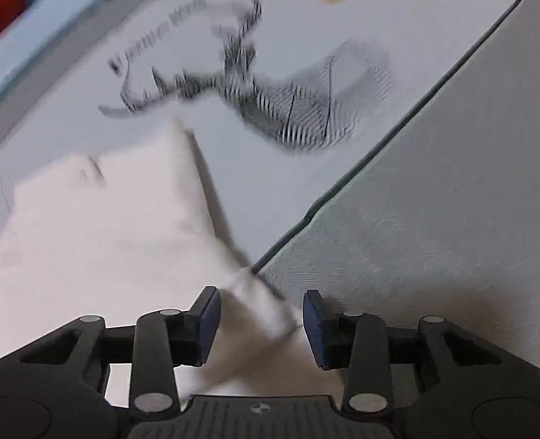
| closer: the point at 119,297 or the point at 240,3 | point at 119,297 |
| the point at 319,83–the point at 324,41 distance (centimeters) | 4.9 |
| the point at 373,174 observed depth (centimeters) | 21.3 |
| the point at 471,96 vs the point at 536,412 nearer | point at 536,412 |
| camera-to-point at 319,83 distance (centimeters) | 25.0 |
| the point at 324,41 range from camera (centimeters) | 26.8 |
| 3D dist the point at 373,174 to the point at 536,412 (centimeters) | 18.0 |
